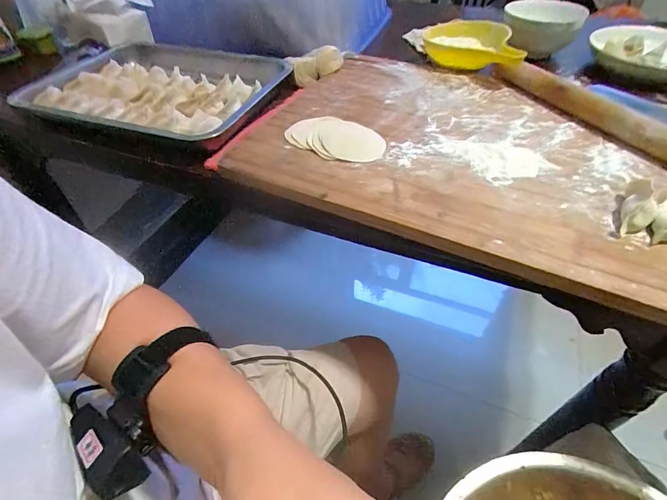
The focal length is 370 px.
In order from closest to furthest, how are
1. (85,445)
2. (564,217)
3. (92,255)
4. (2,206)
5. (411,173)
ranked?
(2,206), (85,445), (92,255), (564,217), (411,173)

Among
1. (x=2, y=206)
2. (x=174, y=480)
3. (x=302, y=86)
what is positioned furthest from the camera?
(x=302, y=86)

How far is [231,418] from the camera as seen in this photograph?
0.22 metres

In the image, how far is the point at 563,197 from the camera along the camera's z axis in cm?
38.1

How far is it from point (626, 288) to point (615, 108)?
270 mm

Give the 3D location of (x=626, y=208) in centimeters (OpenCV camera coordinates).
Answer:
(27.4, -3.9, 34.4)

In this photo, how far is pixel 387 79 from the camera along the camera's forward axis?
580 millimetres

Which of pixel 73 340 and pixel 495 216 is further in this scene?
pixel 495 216

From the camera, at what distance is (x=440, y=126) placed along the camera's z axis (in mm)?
486

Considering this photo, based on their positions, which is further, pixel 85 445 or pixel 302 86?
pixel 302 86

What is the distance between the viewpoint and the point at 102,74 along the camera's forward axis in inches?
24.68

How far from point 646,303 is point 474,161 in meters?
0.21

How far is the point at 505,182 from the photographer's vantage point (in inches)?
15.75

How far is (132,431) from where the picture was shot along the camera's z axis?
0.25 meters

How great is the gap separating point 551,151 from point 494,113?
0.11 meters

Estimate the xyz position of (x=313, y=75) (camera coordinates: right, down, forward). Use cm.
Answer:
(-3.5, -30.2, 63.4)

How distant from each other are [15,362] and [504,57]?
0.65 m

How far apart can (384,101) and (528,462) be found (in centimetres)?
49.6

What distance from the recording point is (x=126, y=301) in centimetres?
29.7

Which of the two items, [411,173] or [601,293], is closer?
[601,293]

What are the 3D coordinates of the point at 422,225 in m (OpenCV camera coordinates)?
(0.085, -0.023, 0.353)

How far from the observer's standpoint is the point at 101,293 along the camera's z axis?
0.28 meters

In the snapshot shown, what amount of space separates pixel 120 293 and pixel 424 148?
0.36 meters
